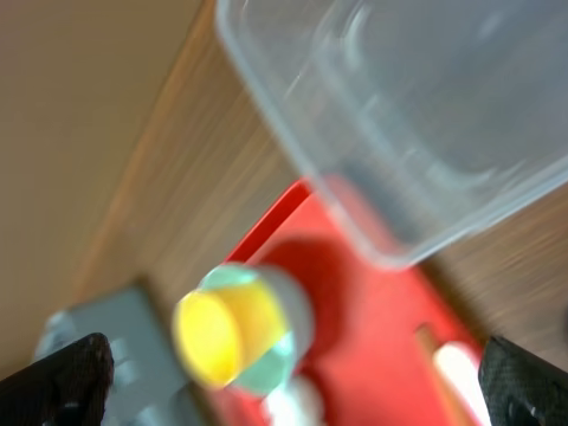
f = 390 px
depth to the spot at 63,365 ... 3.0 in
closer one (the spot at 109,276, the spot at 133,382) ... The spot at 133,382
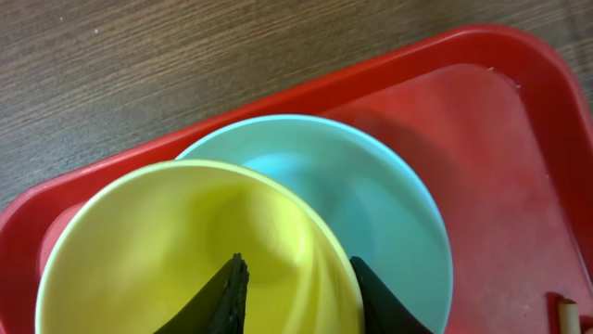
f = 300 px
depth to the spot at 561,283 ... 6.2 in
closer one (the spot at 510,259, the spot at 356,207) ... The spot at 356,207
